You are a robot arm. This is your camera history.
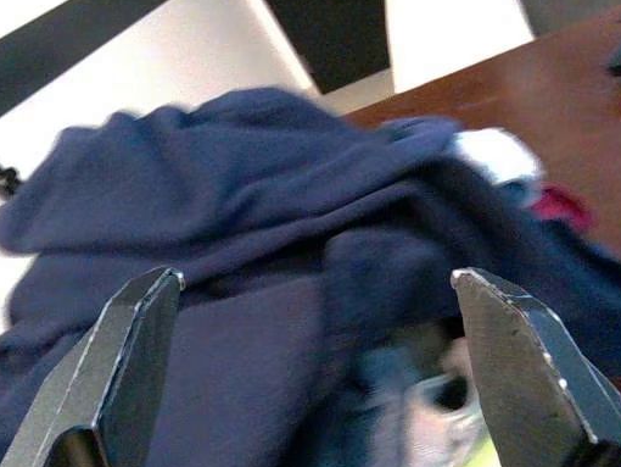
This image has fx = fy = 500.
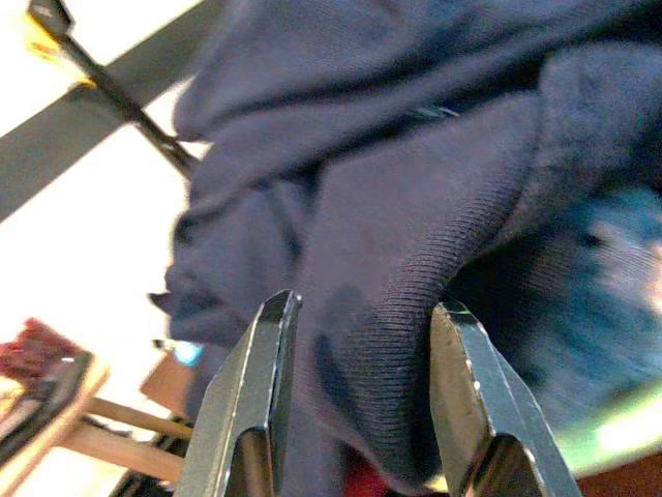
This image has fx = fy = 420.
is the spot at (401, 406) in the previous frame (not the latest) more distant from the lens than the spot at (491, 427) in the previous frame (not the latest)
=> yep
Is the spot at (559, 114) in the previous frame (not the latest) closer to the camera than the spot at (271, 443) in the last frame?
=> nope
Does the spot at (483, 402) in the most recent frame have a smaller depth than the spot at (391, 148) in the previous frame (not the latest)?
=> yep
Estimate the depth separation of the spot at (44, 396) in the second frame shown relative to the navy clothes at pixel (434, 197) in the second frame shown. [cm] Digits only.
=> 76.6
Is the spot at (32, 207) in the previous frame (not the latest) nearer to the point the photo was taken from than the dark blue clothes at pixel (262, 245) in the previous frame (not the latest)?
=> nope
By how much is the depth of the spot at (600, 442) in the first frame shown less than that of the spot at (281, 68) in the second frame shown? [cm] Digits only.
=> 10.5
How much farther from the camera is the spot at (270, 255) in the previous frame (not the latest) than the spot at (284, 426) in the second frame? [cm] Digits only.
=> 11.0
